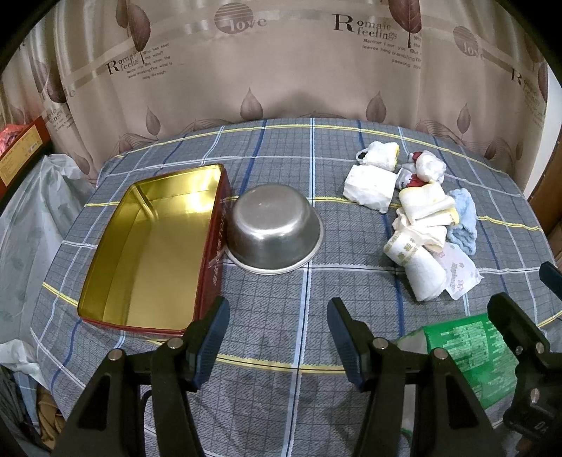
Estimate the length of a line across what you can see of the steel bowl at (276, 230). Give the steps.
True span ≈ 10.8 cm
Opposite edges: (275, 184), (275, 274)
Span in the image = 274 - 184 = 90 px
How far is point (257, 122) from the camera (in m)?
0.434
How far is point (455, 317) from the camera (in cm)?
17.4
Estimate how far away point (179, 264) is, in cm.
24.9
